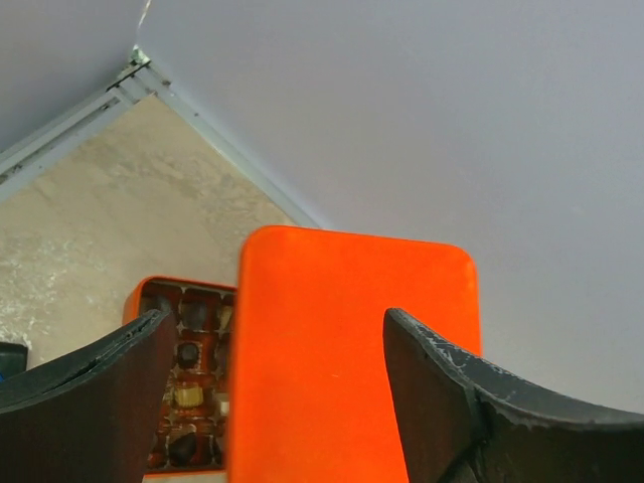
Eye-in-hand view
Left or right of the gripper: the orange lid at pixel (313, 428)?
Right
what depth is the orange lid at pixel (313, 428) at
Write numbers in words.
Twenty-six centimetres
